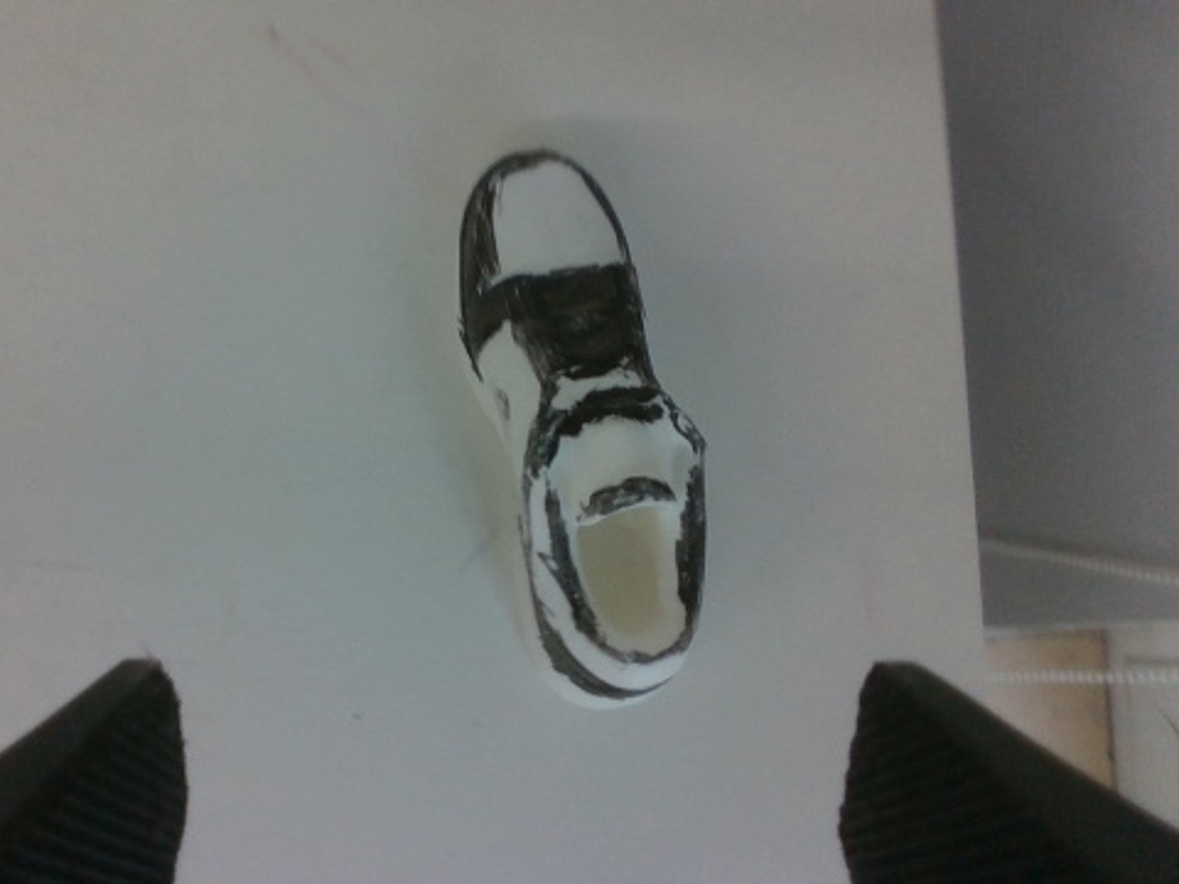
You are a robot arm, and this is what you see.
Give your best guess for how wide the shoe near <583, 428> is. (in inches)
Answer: I'd estimate 1.9 inches.
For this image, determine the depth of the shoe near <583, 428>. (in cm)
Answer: I'd say 27.8 centimetres.
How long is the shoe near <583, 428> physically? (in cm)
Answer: Around 16.0 centimetres long.
